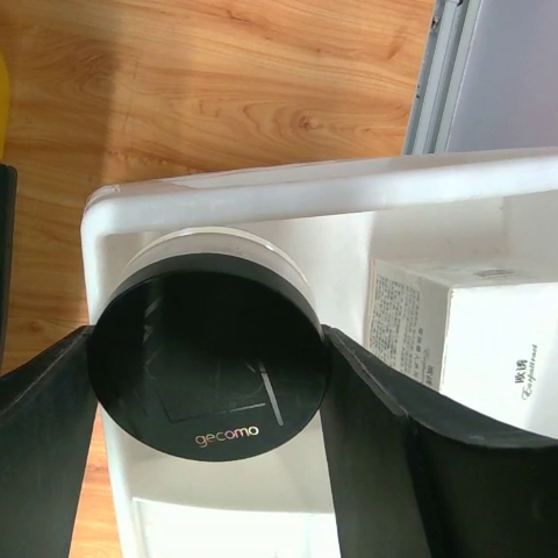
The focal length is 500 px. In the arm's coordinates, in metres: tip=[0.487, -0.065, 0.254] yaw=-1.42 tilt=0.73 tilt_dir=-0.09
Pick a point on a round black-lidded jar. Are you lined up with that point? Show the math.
Round black-lidded jar: at (205, 353)
Where the gripper would land if lowered vertically: (185, 336)
Error right in the picture ≈ 0.001 m
Error up in the picture ≈ 0.003 m
Picture right, in the arm's axes = (cos(yaw), sin(yaw)) = (cos(-1.42), sin(-1.42)) = (0.150, -0.989)
Picture up, in the arm's axes = (-sin(yaw), cos(yaw)) = (0.989, 0.150)
Move = error right × picture right + error up × picture up = 0.001 × (0.150, -0.989) + 0.003 × (0.989, 0.150) = (0.003, -0.001) m
Goal = tip + move = (0.487, -0.065) + (0.003, -0.001) = (0.490, -0.066) m
Distance to move = √(0.003² + (-0.001)²) = 0.003 m
Lined up (within 0.02 m)? 0.003 < 0.02, so yes
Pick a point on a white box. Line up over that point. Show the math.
White box: at (492, 337)
Where the gripper would land if lowered vertically: (185, 336)
Error right in the picture ≈ 0.092 m
Error up in the picture ≈ -0.002 m
Picture right, in the arm's axes = (cos(yaw), sin(yaw)) = (cos(-1.42), sin(-1.42)) = (0.150, -0.989)
Picture up, in the arm's axes = (-sin(yaw), cos(yaw)) = (0.989, 0.150)
Move = error right × picture right + error up × picture up = 0.092 × (0.150, -0.989) + (-0.002) × (0.989, 0.150) = (0.012, -0.091) m
Goal = tip + move = (0.487, -0.065) + (0.012, -0.091) = (0.499, -0.156) m
Distance to move = √(0.012² + (-0.091)²) = 0.092 m
Lined up to begin with (within 0.02 m)? 0.092 ≥ 0.02, so no
